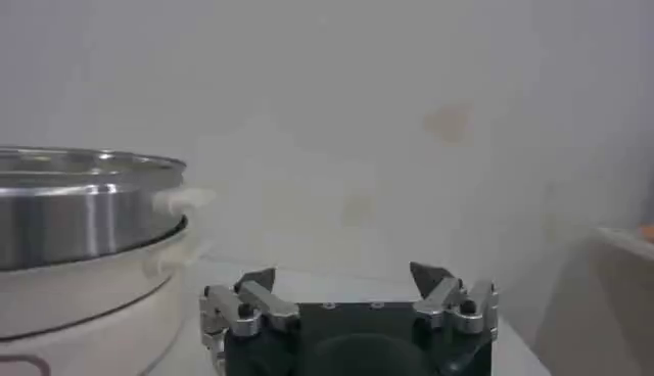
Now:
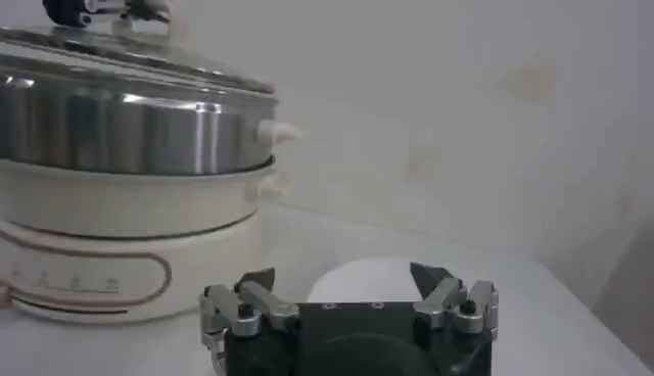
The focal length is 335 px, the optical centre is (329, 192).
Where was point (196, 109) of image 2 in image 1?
[87, 192]
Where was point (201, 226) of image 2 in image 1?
[100, 308]
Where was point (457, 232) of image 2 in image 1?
[399, 277]
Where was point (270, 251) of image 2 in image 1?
[200, 317]
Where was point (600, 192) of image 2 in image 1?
[525, 230]
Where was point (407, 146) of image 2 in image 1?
[343, 196]
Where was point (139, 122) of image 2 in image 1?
[16, 212]
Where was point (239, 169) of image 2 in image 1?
[142, 245]
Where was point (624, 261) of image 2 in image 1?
[556, 293]
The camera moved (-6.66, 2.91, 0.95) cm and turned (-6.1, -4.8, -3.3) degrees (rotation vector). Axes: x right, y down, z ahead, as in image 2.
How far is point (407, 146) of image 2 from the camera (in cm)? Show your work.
Same point in image 1: (343, 196)
Lens distortion: small
With the camera's turn undone = (343, 196) rotated by (6.1, 4.8, 3.3) degrees = (372, 162)
Disparity in x = 372 - 407 = -35 px
Pixels from centre = 372 - 329 = 43 px
Depth = (focal length * move right - pixels from centre * move ahead) / disparity = (335 * (-6.66) - 43 * 0.95) / (-35) = (-2231.1 - 40.85) / (-35) = -2271.95 / (-35) = 64.9 cm
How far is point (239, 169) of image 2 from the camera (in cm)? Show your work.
Same point in image 1: (142, 245)
Lens distortion: small
With the camera's turn undone = (142, 245) rotated by (6.1, 4.8, 3.3) degrees = (177, 198)
Disparity in x = 177 - 239 = -62 px
Pixels from centre = 177 - 329 = -152 px
Depth = (focal length * move right - pixels from centre * move ahead) / disparity = (335 * (-6.66) - (-152) * 0.95) / (-62) = (-2231.1 - (-144.4)) / (-62) = -2086.7 / (-62) = 33.7 cm
